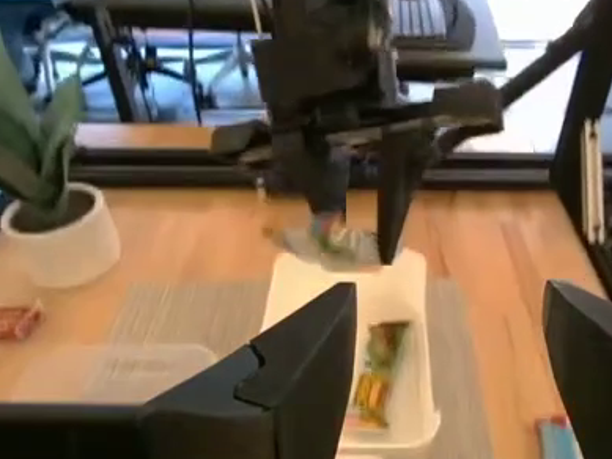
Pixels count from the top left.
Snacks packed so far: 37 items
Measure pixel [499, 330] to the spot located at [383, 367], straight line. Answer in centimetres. 13.6 cm
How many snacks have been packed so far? 37 items
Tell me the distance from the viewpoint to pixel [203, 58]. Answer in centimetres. 274.7 cm
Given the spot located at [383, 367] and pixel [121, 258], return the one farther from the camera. Pixel [121, 258]
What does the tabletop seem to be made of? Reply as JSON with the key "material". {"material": "wood"}
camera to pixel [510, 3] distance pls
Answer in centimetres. 265.6 cm
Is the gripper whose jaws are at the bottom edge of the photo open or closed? The gripper is open.
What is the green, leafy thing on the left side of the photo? A potted plant
